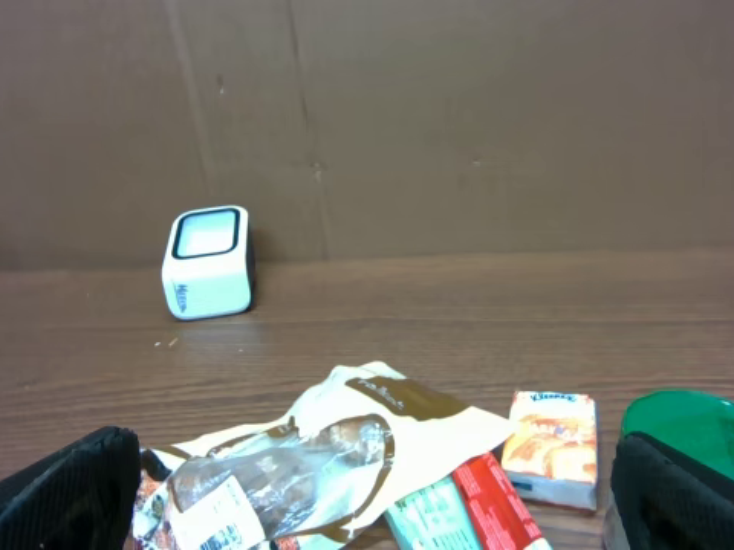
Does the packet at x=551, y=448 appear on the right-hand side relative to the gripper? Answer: Yep
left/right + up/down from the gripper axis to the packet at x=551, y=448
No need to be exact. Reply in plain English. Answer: To line the gripper up with the packet at x=551, y=448 in its own frame, it should move 4 in right and 6 in down.
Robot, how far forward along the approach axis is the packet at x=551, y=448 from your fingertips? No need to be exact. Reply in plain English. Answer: Depth-wise, along the approach, the packet at x=551, y=448 lies in front of the fingers by 6 in.
